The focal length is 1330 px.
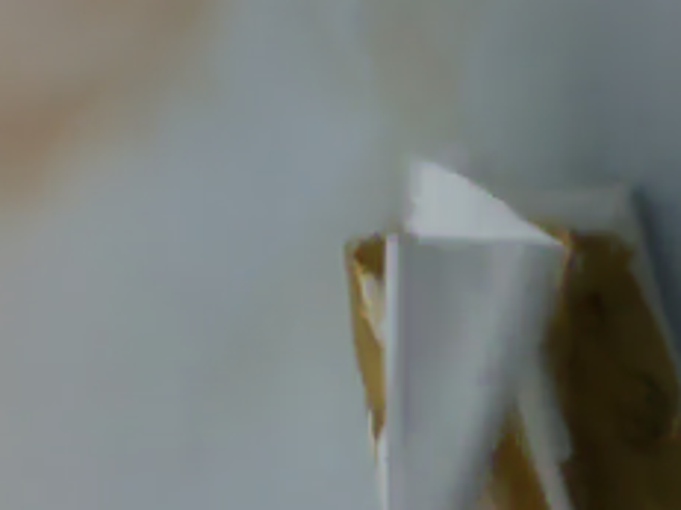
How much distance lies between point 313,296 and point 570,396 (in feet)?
0.298

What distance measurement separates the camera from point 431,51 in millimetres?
403

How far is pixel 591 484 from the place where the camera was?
37.3 cm

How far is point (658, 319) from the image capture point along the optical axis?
38.0cm

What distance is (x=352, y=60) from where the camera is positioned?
1.329 feet

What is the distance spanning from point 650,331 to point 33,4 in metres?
0.208

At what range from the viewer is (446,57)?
1.323 ft

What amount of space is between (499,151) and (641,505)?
114mm

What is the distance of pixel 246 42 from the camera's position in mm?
407

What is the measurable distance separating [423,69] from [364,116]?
23mm

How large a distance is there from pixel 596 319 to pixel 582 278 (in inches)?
0.55

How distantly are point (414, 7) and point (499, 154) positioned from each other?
52mm

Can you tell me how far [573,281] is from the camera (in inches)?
14.13

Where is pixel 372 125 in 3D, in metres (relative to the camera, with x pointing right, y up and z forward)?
(0.010, 0.040, 0.406)

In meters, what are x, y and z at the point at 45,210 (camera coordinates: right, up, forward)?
(-0.090, 0.014, 0.414)

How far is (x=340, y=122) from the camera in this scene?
0.407 m

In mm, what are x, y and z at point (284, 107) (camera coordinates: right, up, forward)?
(-17, 45, 408)

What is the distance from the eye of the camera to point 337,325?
0.412 meters
